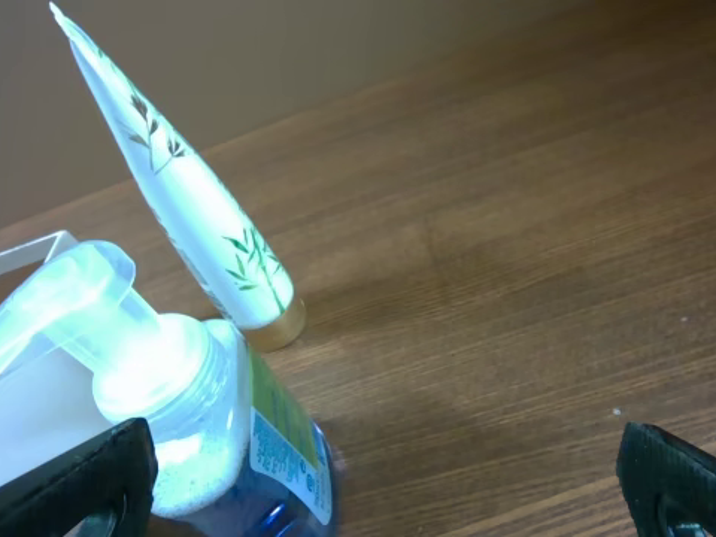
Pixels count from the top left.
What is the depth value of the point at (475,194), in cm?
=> From where the picture was taken, the point at (475,194) is about 37.3cm away.
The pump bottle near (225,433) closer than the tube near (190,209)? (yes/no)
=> Yes.
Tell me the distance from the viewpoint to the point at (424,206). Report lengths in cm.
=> The z-distance from the camera to the point at (424,206) is 38.3cm.
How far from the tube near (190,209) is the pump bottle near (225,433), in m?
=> The pump bottle near (225,433) and the tube near (190,209) sit about 0.133m from each other.
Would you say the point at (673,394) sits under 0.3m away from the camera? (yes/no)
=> Yes.
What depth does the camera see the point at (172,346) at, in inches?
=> The distance from the camera to the point at (172,346) is 6.1in.
